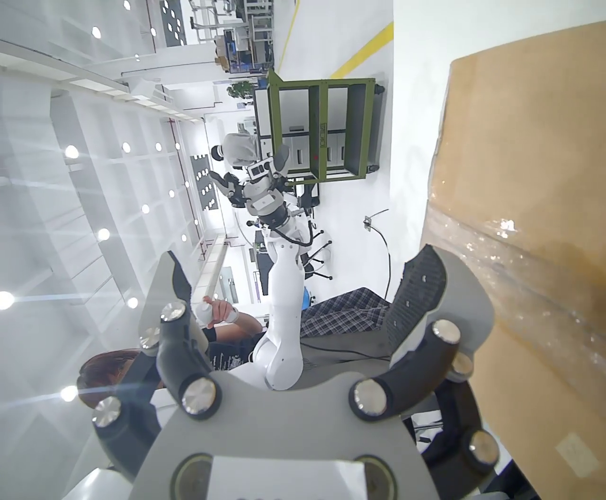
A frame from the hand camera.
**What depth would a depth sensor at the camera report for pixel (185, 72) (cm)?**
559

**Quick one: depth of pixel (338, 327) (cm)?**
74

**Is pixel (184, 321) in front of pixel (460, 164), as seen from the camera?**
Yep

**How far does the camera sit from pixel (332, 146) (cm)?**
182

